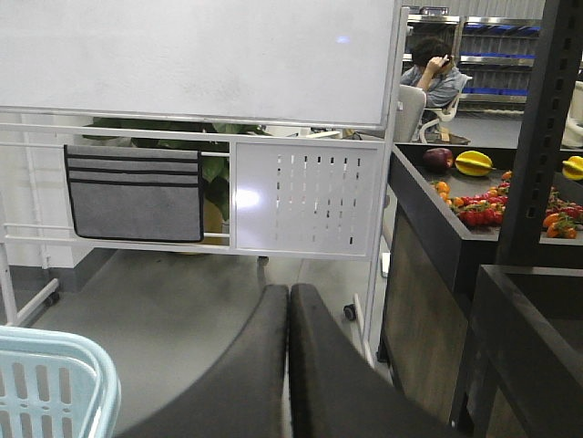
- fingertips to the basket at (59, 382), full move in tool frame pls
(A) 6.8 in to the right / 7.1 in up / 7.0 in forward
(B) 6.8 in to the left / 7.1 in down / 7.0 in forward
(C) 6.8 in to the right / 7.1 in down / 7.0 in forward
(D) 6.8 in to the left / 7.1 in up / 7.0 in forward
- B
